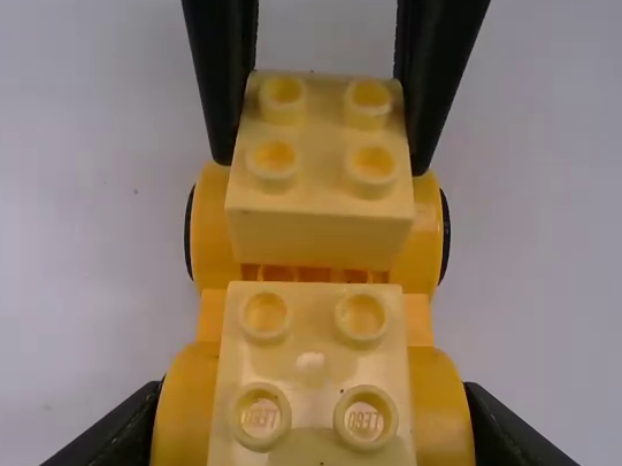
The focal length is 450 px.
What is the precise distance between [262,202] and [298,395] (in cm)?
3.2

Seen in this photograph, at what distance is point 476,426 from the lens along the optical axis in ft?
0.26

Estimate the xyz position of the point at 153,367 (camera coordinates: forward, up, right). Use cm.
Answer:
(11.0, -3.4, -3.9)

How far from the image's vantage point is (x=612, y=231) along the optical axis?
13.1cm

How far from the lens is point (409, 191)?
0.08m

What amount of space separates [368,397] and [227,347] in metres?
0.03

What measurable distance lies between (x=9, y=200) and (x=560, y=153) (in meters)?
0.17

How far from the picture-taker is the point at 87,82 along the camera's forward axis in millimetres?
161

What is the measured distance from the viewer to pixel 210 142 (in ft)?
0.28

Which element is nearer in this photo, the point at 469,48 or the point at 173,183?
the point at 469,48

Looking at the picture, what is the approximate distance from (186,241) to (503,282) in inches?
3.32

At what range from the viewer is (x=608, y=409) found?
0.11m

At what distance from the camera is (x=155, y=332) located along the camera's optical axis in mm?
114

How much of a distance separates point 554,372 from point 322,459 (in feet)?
0.24

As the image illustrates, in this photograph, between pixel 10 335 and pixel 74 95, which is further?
pixel 74 95

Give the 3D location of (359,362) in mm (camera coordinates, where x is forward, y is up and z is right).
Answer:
(74, -22, 8)

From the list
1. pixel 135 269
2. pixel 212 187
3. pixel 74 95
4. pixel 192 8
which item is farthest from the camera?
pixel 74 95

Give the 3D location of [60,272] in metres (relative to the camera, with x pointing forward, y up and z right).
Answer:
(0.122, -0.011, -0.070)

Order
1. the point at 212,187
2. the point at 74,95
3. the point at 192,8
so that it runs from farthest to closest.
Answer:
1. the point at 74,95
2. the point at 212,187
3. the point at 192,8

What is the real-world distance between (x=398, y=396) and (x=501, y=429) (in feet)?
0.06

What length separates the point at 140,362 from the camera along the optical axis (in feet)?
0.36

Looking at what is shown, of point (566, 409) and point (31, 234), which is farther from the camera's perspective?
point (31, 234)

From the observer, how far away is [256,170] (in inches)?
2.99
